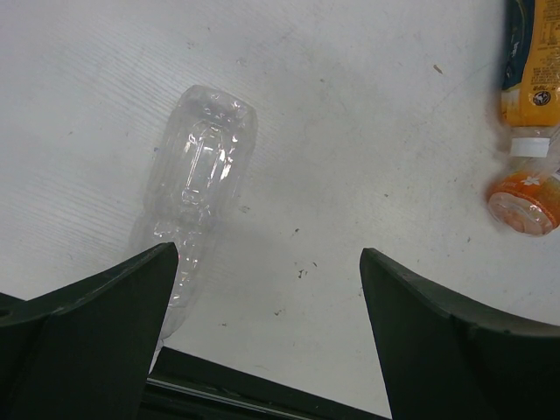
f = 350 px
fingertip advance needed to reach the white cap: 183 mm
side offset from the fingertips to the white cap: right by 242 mm
